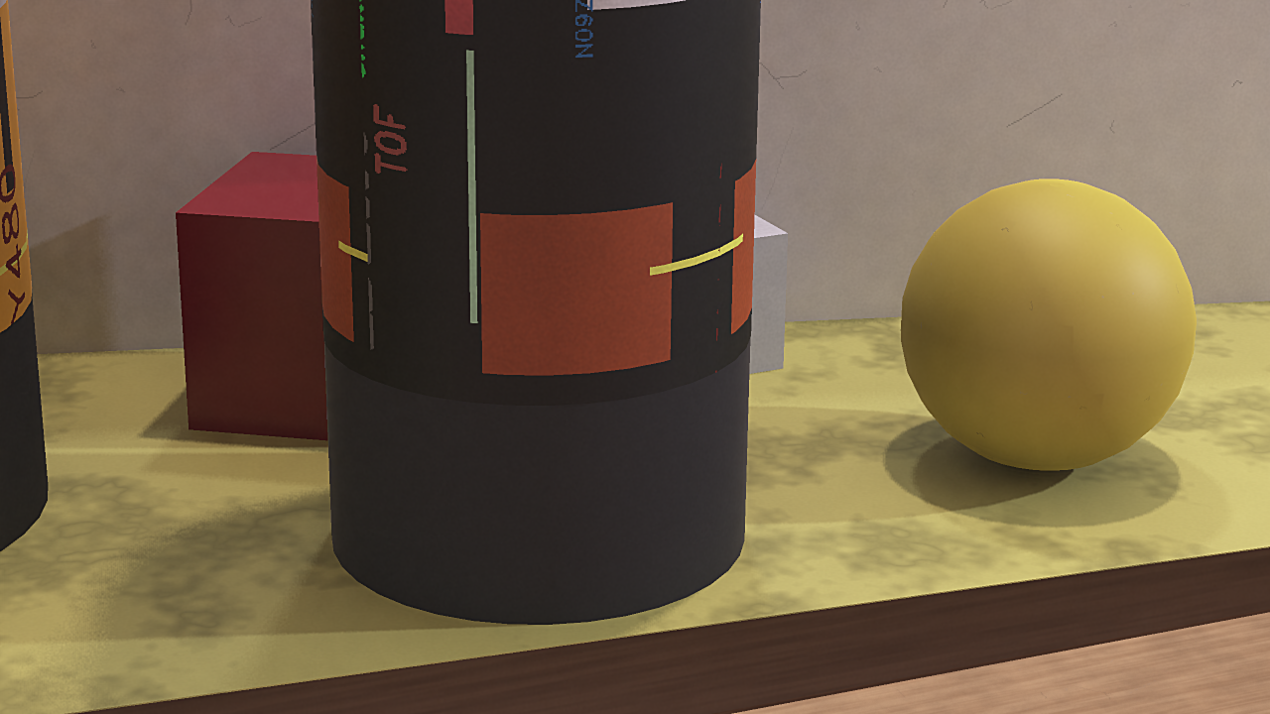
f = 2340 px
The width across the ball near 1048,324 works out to 5.5 centimetres.
